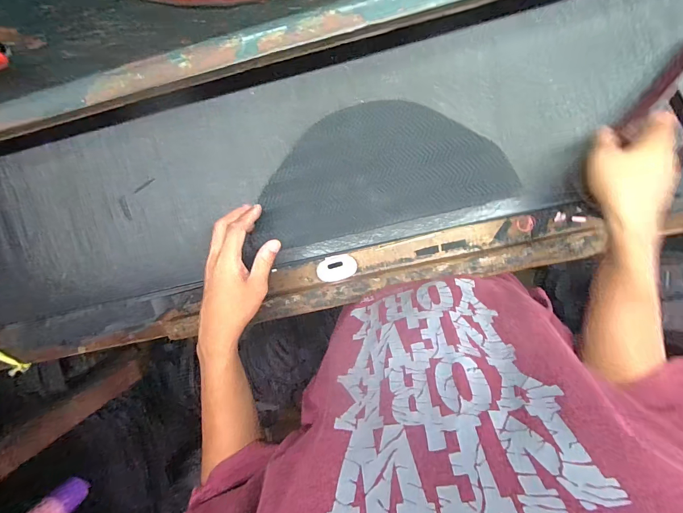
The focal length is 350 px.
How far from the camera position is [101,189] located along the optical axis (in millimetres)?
531

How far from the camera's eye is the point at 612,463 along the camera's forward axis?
0.675ft

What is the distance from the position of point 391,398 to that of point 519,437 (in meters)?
0.104

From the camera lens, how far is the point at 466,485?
21.8cm

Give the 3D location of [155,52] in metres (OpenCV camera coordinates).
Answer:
(-0.206, -0.226, 0.388)

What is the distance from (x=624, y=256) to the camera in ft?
1.163

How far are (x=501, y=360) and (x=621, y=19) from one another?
0.466 metres

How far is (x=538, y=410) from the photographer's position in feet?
0.832

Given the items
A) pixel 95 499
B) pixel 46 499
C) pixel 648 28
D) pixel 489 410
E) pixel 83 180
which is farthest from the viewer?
pixel 95 499

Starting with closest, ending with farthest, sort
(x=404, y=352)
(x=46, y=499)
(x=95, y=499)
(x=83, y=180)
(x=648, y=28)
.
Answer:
(x=404, y=352)
(x=648, y=28)
(x=83, y=180)
(x=46, y=499)
(x=95, y=499)

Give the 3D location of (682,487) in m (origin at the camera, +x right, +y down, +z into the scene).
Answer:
(0.188, 0.127, 0.193)

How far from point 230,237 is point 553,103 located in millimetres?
455

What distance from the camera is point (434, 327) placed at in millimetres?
374

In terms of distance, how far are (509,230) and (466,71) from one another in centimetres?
24.2

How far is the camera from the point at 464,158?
48.0cm

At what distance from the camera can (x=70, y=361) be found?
118.8 centimetres

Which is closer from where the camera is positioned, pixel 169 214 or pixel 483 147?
pixel 483 147

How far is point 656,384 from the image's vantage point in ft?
1.169

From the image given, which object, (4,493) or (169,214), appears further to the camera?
(4,493)

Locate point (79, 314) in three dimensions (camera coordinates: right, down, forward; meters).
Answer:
(-0.450, 0.099, 0.601)

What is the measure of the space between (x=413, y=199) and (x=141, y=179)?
40.7 centimetres

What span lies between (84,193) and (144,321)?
23.0cm

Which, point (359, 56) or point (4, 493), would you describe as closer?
point (359, 56)
